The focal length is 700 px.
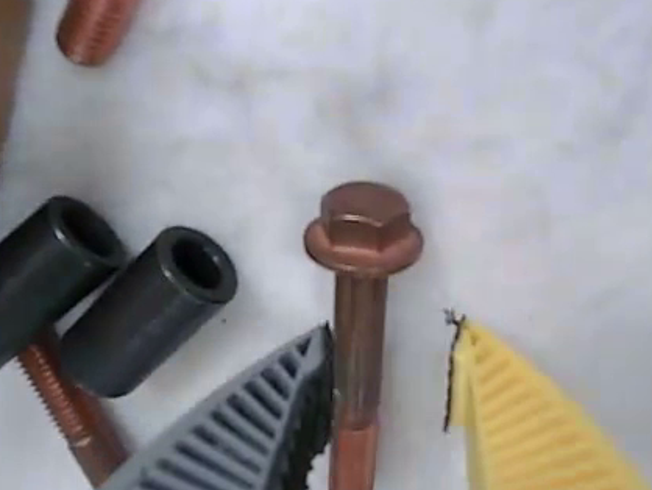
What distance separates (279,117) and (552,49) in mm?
47

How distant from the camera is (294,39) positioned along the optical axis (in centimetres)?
11.5

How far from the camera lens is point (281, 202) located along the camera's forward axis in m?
0.132

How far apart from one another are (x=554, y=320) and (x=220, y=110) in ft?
0.245

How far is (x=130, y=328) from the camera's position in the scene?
133mm

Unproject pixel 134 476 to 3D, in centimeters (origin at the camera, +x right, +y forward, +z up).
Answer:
(-2.5, 9.4, -3.0)

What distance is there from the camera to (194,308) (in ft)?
0.429

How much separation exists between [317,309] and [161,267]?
0.105ft

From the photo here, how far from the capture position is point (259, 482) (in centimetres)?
9.3

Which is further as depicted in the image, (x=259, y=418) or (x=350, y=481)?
(x=350, y=481)

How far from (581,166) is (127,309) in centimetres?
8.5

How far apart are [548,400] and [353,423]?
0.042 meters

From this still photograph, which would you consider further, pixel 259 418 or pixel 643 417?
pixel 643 417

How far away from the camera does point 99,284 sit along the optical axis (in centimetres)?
14.0

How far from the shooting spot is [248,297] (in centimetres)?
14.3

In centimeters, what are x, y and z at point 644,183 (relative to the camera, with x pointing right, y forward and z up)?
(5.6, 12.1, 1.1)

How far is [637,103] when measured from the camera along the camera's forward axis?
0.114 m

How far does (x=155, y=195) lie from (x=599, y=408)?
0.099m

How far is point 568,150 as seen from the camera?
0.119 m

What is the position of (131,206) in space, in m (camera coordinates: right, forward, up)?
(-0.036, 0.136, 0.007)
